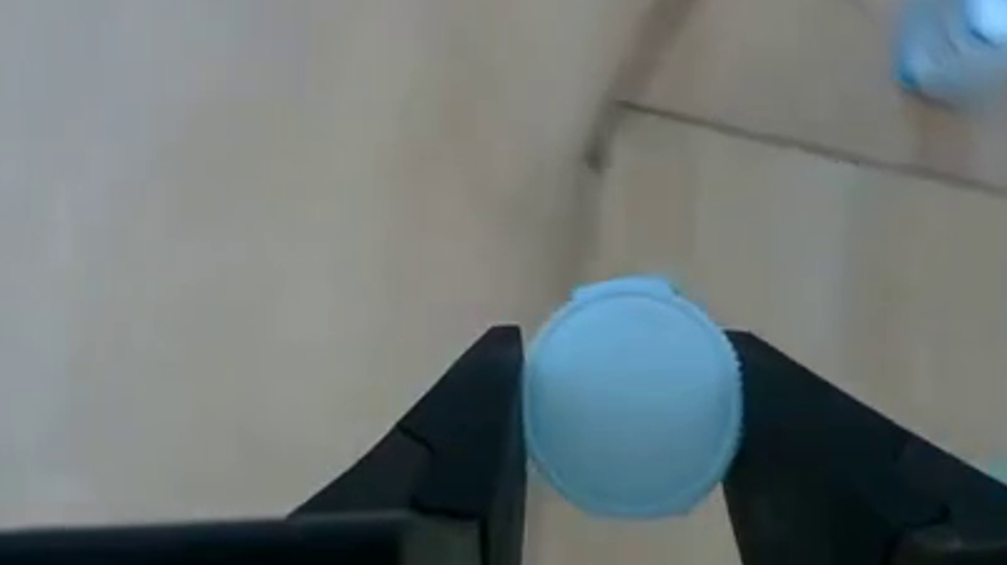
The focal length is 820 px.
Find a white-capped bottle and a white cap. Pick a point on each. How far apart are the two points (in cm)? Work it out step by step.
White-capped bottle: pixel (995, 13), depth ≈ 29.2 cm
White cap: pixel (634, 380), depth ≈ 9.5 cm
Difference in the image plane ≈ 18.0 cm
Depth difference = 29.2 - 9.5 = 19.7 cm
Straight-line distance = sqrt(difference in the image plane^2 + depth difference^2) = sqrt(18.0^2 + 19.7^2) = 26.7 cm
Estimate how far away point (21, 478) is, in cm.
27.9
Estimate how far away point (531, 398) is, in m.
0.096
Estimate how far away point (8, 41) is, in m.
0.311
